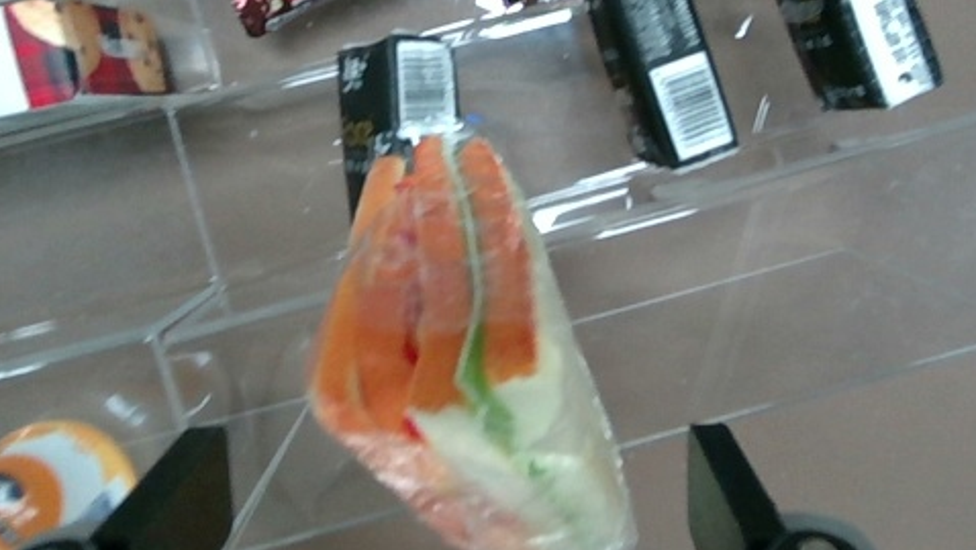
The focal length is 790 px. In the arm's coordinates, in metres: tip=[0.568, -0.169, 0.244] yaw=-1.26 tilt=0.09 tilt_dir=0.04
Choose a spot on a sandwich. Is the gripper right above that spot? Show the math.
Sandwich: pixel (456, 358)
Where the gripper would land: (466, 430)
Gap right in the image ~ -0.002 m
Gap up in the image ~ 0.013 m
Image right, in the arm's axes = (cos(yaw), sin(yaw)) = (cos(-1.26), sin(-1.26)) = (0.306, -0.952)
Image up, in the arm's axes = (-sin(yaw), cos(yaw)) = (0.952, 0.306)
Move = gap right * image right + gap up * image up = -0.002 * (0.306, -0.952) + 0.013 * (0.952, 0.306) = (0.012, 0.006) m
Goal = tip + move = (0.568, -0.169) + (0.012, 0.006) = (0.580, -0.163) m
Distance to move = sqrt(0.012**2 + 0.006**2) = 0.013 m
Lined up (within 0.02 m)? 0.013 < 0.02, so yes
